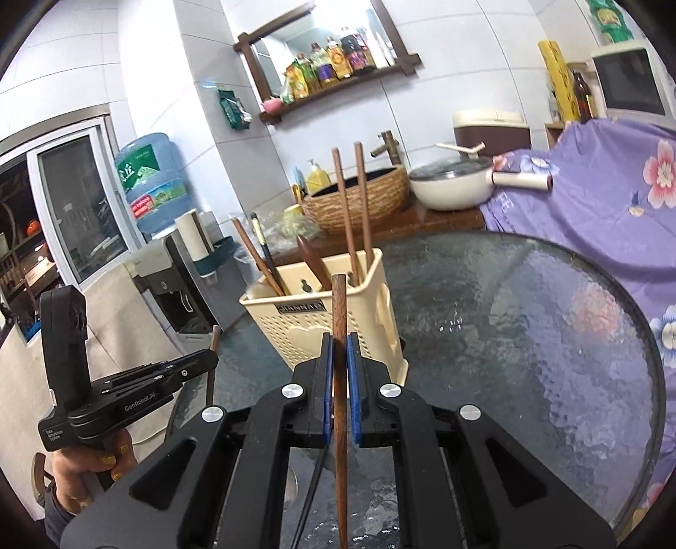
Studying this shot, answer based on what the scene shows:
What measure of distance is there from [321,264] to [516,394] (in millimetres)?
252

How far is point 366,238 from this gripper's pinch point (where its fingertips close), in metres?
0.140

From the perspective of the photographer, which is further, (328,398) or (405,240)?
(405,240)

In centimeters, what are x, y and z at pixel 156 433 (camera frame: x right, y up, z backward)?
(-80.4, -71.5, -77.7)

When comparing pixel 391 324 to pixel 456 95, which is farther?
pixel 456 95

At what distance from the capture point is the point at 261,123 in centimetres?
107.6

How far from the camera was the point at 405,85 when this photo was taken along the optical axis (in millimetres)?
864

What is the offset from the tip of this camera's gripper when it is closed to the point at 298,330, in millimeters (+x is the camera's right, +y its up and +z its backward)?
(-39, -19, -116)

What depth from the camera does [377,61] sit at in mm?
770

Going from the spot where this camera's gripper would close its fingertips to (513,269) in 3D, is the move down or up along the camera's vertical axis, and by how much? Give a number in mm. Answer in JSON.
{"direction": "up", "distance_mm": 41}

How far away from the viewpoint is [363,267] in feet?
0.857

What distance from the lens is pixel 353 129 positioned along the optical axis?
1030 millimetres

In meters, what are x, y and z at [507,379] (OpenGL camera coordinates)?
(0.185, -0.116, -0.222)

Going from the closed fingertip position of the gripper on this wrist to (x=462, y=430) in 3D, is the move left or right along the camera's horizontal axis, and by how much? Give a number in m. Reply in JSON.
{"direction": "right", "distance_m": 0.034}

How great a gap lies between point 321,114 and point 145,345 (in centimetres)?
130.0

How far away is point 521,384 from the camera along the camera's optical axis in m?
0.207

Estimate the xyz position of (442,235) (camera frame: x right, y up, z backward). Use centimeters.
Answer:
(25.8, 9.1, -60.4)

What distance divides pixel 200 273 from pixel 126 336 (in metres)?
0.469

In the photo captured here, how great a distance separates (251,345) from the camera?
46.9 centimetres

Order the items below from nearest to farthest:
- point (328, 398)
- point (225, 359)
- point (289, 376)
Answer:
point (328, 398) → point (289, 376) → point (225, 359)

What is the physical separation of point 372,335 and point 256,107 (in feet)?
4.183

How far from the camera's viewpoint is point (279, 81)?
39.13 inches

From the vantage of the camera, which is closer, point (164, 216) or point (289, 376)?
point (289, 376)

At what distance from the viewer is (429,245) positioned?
58.2 centimetres

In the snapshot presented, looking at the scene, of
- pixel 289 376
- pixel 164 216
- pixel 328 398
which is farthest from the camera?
pixel 164 216

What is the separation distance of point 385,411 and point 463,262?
18.11 inches

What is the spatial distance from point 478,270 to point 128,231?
1312 millimetres
